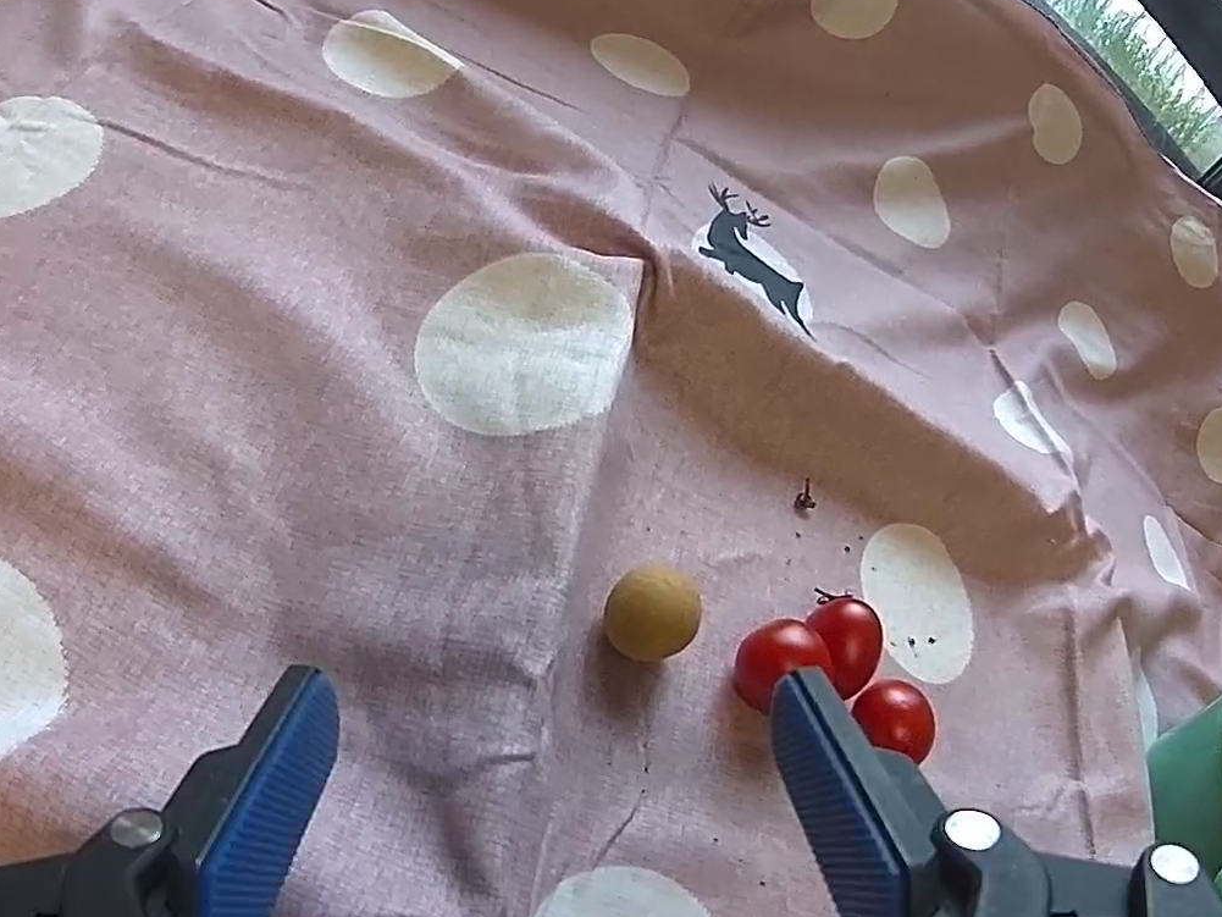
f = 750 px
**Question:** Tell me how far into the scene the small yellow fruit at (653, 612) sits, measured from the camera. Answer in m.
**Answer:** 0.19 metres.

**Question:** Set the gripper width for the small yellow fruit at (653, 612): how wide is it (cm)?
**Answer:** 3 centimetres.

